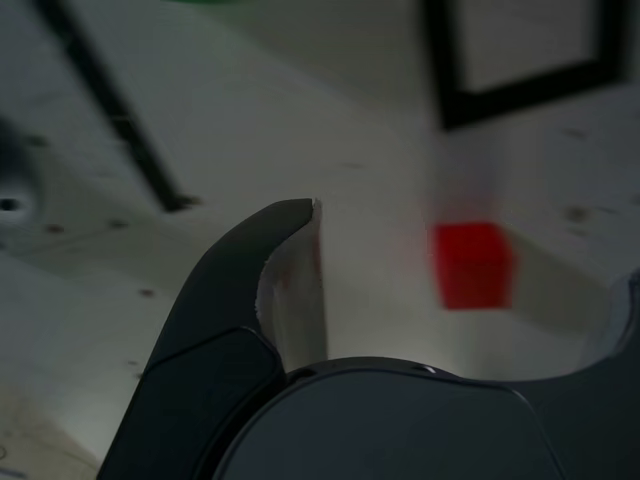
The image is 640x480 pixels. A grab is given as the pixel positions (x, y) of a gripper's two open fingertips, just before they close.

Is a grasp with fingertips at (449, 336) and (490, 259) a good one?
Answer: No

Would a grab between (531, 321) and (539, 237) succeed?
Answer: No

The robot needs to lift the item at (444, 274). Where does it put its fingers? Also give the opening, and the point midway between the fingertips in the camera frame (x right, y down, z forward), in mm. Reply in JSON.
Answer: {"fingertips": [[404, 273], [536, 246]], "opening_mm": 82, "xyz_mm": [97, 13, 250]}

